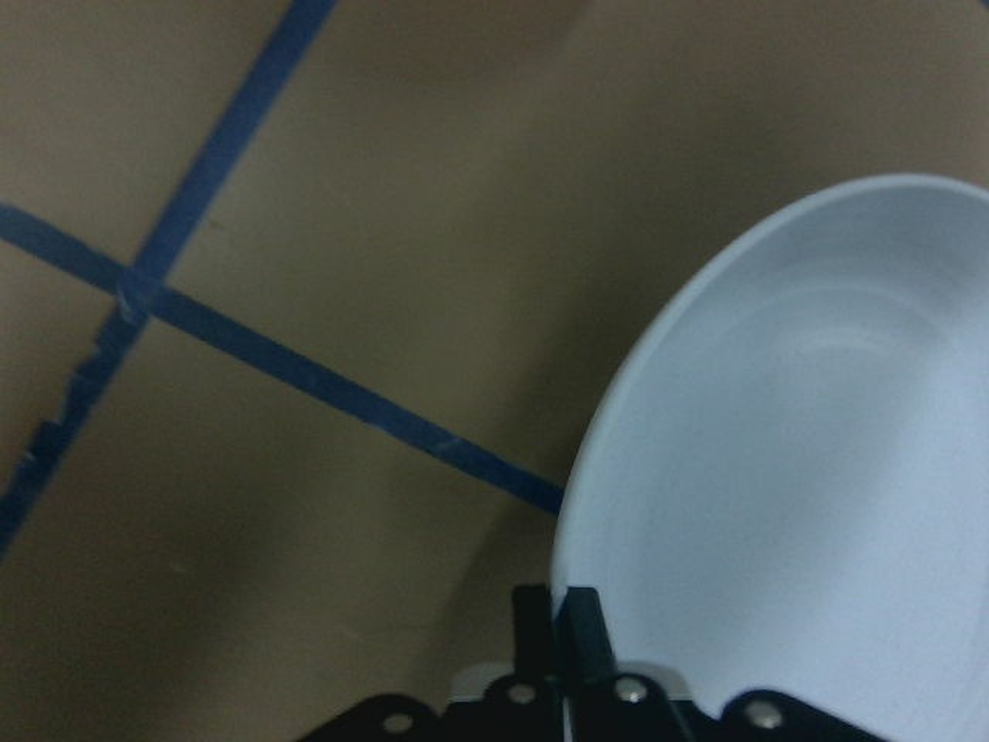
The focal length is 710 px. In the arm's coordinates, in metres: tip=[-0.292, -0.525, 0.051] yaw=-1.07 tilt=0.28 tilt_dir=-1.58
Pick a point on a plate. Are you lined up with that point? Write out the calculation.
Plate: at (774, 518)
Spot straight below the gripper: (494, 523)
Offset right in the picture ≈ 0.082 m
Offset up in the picture ≈ 0.000 m
Picture right, in the arm's axes = (cos(yaw), sin(yaw)) = (cos(-1.07), sin(-1.07)) = (0.480, -0.877)
Picture up, in the arm's axes = (-sin(yaw), cos(yaw)) = (0.877, 0.480)
Move = offset right × picture right + offset up × picture up = 0.082 × (0.480, -0.877) + 0.000 × (0.877, 0.480) = (0.039, -0.072) m
New position = tip + move = (-0.292, -0.525) + (0.039, -0.072) = (-0.253, -0.597) m
Distance to move = √(0.039² + (-0.072)²) = 0.082 m
Lined up (within 0.02 m)? 0.082 ≥ 0.02, so no
